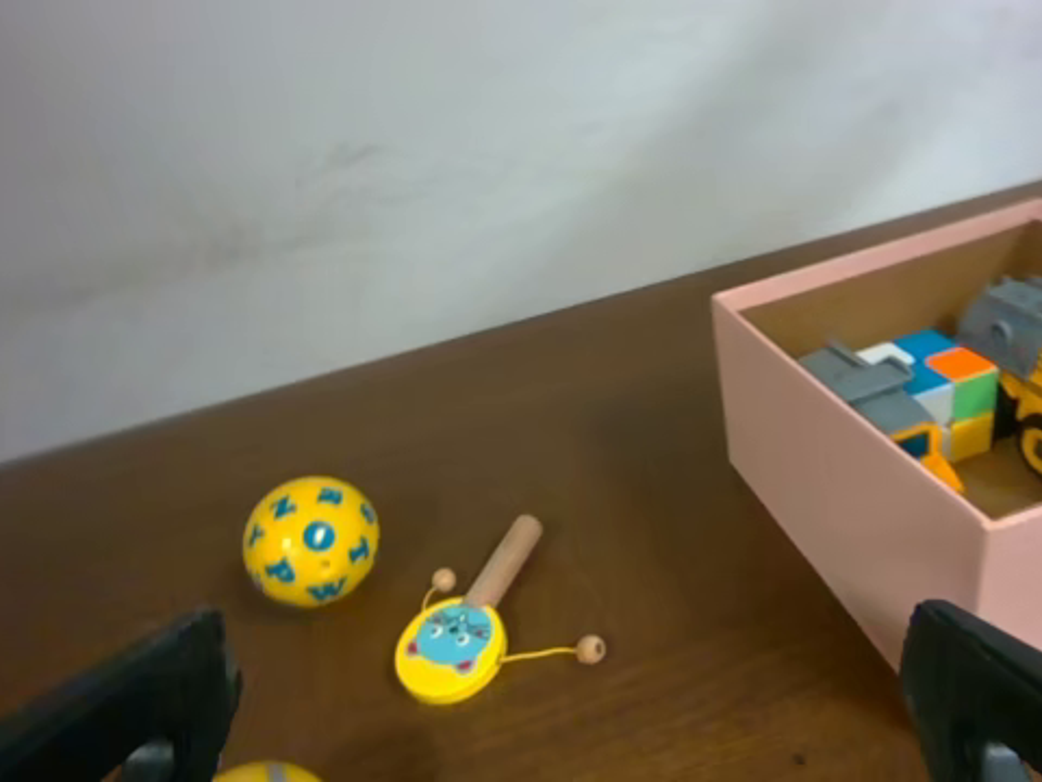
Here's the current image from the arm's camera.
What's the grasp width for the one-eyed yellow ball at (315, 522) (cm)? Answer: 6.2 centimetres.
